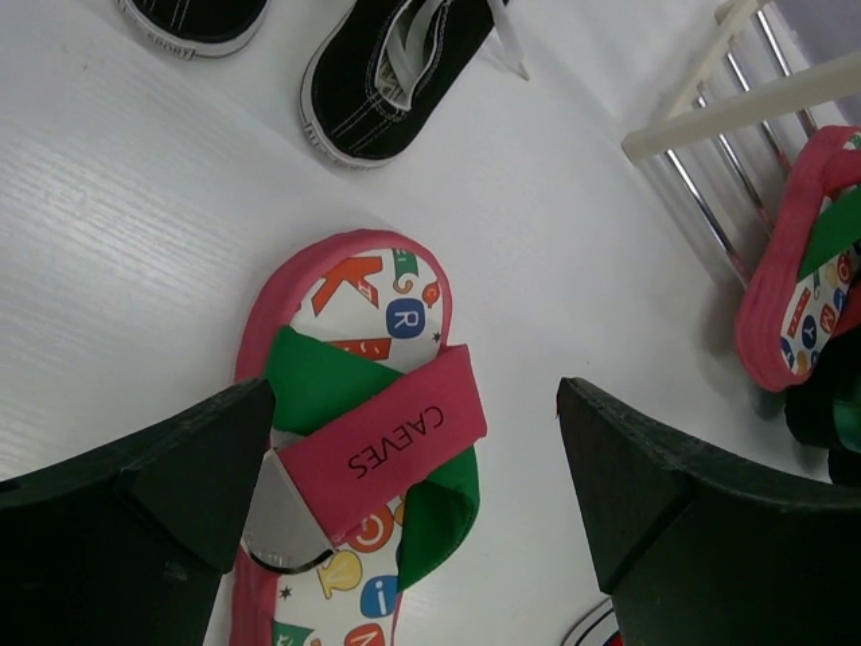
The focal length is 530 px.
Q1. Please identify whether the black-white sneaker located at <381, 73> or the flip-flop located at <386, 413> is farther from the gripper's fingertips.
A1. the black-white sneaker

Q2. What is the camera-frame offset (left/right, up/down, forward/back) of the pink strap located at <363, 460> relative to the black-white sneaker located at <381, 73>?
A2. 0.006 m left; 0.170 m down; 0.011 m back

